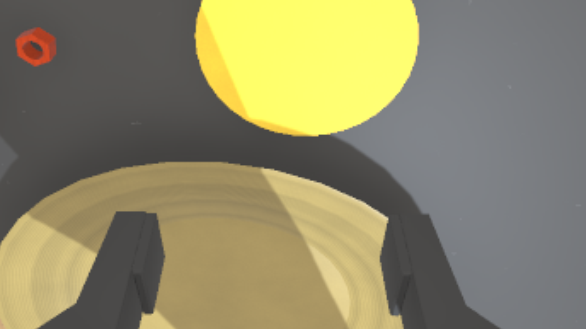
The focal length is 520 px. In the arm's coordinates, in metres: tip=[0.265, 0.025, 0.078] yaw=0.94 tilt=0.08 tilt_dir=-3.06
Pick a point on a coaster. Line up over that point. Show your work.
Coaster: at (307, 34)
Spot straight below the gripper: (288, 32)
Offset right in the picture: about 0.008 m
Offset up in the picture: about 0.000 m
Picture right, in the arm's axes = (cos(yaw), sin(yaw)) = (cos(0.94), sin(0.94)) = (0.590, 0.808)
Picture up, in the arm's axes = (-sin(yaw), cos(yaw)) = (-0.808, 0.590)
Move = offset right * picture right + offset up * picture up = 0.008 * (0.590, 0.808) + 0.000 * (-0.808, 0.590) = (0.005, 0.006) m
Goal = tip + move = (0.265, 0.025) + (0.005, 0.006) = (0.270, 0.031) m
Distance to move = sqrt(0.005^2 + 0.006^2) = 0.008 m
Already lined up (within 0.02 m)? 0.008 < 0.02, so yes
